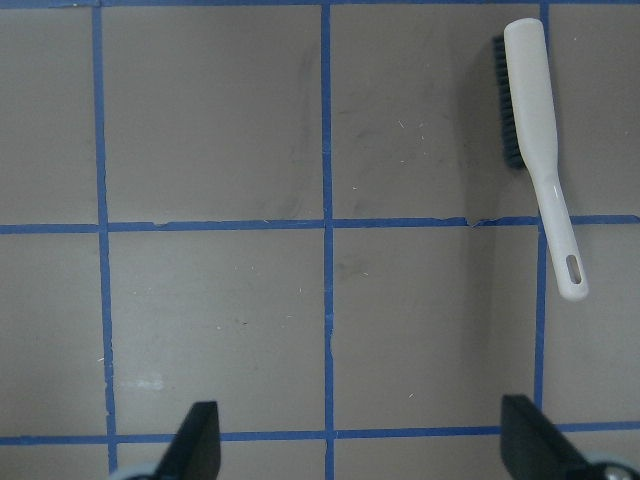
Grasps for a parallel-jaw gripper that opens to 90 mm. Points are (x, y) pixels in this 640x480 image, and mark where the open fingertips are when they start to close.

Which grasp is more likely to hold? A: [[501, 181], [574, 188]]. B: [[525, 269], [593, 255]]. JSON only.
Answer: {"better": "A", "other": "off_balance"}

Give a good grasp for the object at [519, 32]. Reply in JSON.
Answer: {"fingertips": [[509, 183], [560, 136]]}

